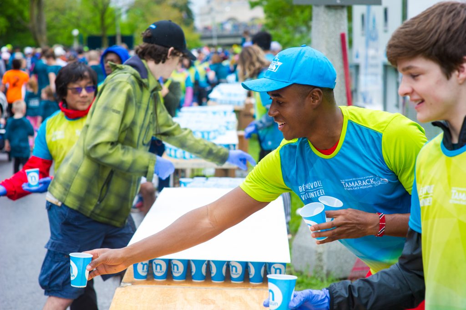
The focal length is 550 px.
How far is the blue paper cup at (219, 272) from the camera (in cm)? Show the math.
Edge pixels: (218, 260), (218, 282)
Actual size ≈ 12.6 cm
Apparent size = 282 − 260 = 22 px
Distance from the camera = focal length × actual size / apparent size = 550 × 12.6 / 22 = 315.0 cm
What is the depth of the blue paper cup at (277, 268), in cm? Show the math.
Edge pixels: (266, 268), (286, 268)
Actual size ≈ 11.0 cm
Apparent size = 286 − 266 = 20 px
Distance from the camera = focal length × actual size / apparent size = 550 × 11.0 / 20 = 302.5 cm
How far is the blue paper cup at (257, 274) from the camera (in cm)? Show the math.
Edge pixels: (256, 261), (256, 284)
Actual size ≈ 12.5 cm
Apparent size = 284 − 261 = 23 px
Distance from the camera = focal length × actual size / apparent size = 550 × 12.5 / 23 = 298.9 cm
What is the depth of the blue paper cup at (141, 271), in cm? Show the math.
Edge pixels: (141, 262), (141, 280)
Actual size ≈ 10.5 cm
Apparent size = 280 − 262 = 18 px
Distance from the camera = focal length × actual size / apparent size = 550 × 10.5 / 18 = 320.8 cm
